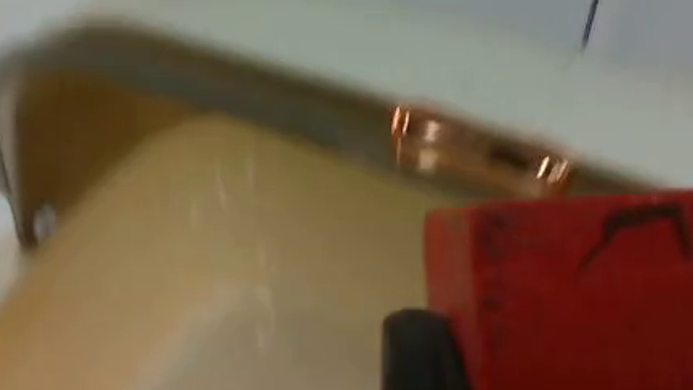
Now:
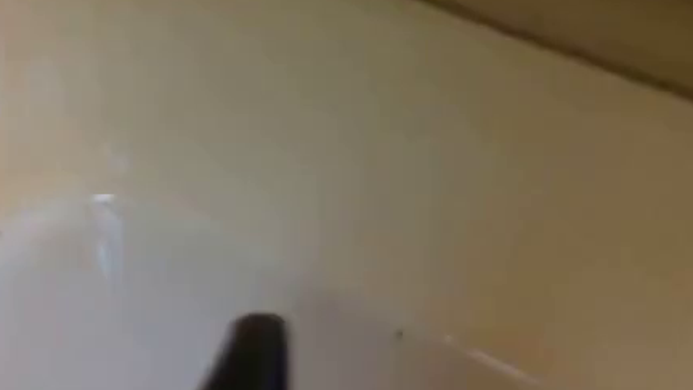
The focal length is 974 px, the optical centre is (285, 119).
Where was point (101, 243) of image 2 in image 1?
[264, 320]
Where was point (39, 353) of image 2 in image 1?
out of view
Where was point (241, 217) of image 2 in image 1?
[354, 300]
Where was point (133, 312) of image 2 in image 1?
[287, 364]
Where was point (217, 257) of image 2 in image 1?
[339, 327]
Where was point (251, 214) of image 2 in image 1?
[360, 298]
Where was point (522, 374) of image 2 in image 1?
out of view
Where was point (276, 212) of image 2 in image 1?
[377, 296]
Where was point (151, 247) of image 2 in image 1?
[296, 322]
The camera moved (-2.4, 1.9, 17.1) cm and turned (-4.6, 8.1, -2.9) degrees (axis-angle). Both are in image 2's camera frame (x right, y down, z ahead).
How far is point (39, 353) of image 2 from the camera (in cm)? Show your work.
Same point in image 1: out of view, so can't triangulate
Estimated depth ≈ 28.8 cm
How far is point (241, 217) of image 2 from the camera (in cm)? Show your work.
Same point in image 1: (354, 300)
Lens distortion: small
Without the rotation = (354, 300) rotated by (4.6, -8.1, 2.9) degrees = (209, 220)
Parallax in x = 209 − 241 = -32 px
Pixels from centre = 209 − 285 = -76 px
Depth = (focal length × move right − pixels from centre × move ahead) ÷ parallax = (974 × (-2.4) − (-76) × 17.1) ÷ (-32) = (-2337.6 − (-1299.6)) ÷ (-32) = -1038 ÷ (-32) = 32.4 cm
